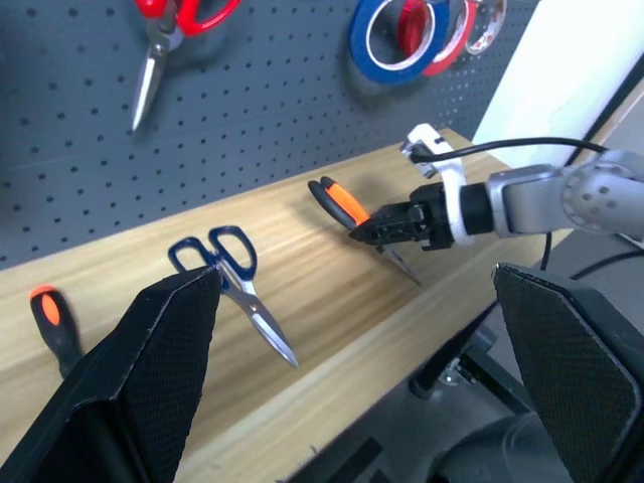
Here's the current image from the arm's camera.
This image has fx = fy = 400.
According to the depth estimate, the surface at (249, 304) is 37.6 cm from the camera.
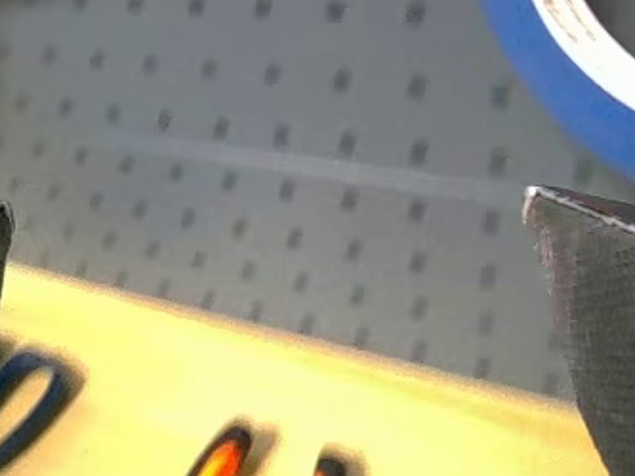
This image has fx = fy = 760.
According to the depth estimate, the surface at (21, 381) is 33.5 cm from the camera.
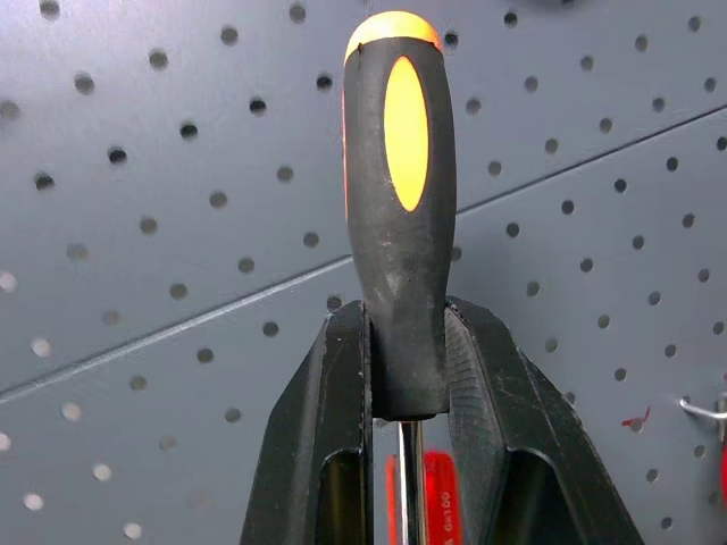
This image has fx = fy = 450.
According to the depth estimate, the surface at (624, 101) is 20.4 cm from the camera.
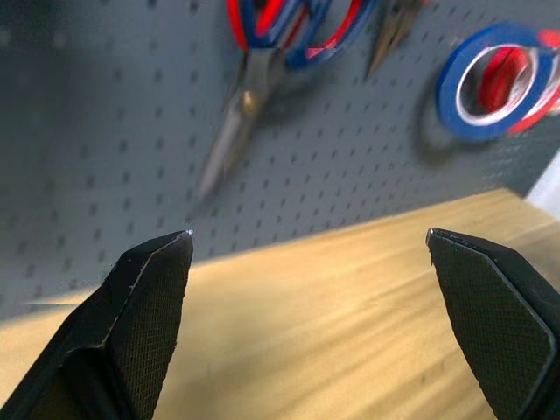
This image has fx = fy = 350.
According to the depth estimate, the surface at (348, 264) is 38.2 cm from the camera.
